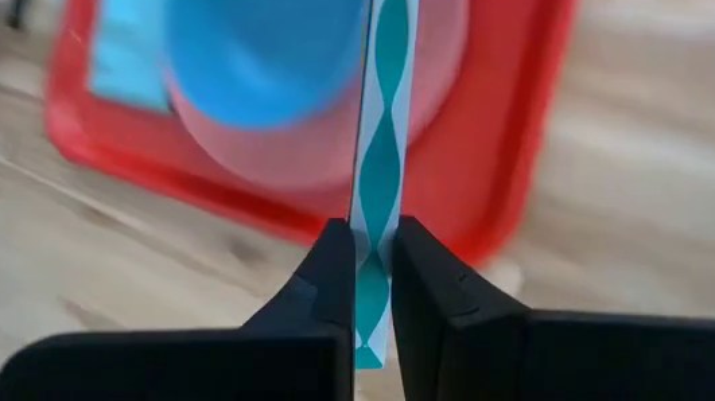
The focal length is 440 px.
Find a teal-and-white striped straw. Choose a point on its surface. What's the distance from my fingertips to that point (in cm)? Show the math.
Where the fingertips would meet: at (368, 233), depth ≈ 10.9 cm
Teal-and-white striped straw: at (377, 146), depth ≈ 9.4 cm
Forward = object depth - fingertip depth = 9.4 - 10.9 = -1.5 cm
Right of the fingertips ≈ 0.1 cm
Down from the fingertips ≈ -2.1 cm
Distance = √(forward² + right² + down²) = √((-1.5)² + 0.1² + (-2.1)²) = 2.6 cm
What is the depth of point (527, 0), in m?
0.278
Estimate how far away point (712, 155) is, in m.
0.240
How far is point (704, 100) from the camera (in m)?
0.242
